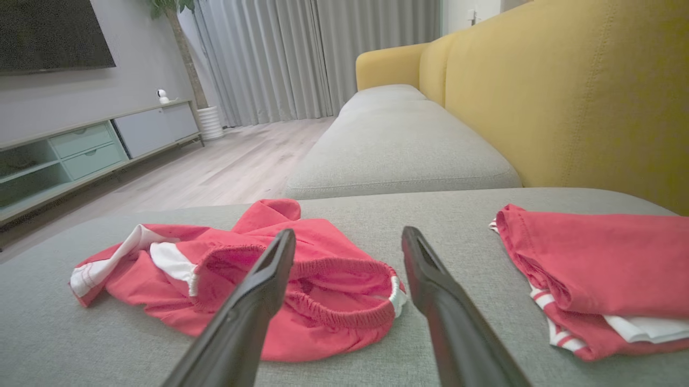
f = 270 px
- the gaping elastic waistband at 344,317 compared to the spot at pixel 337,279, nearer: The gaping elastic waistband at 344,317.
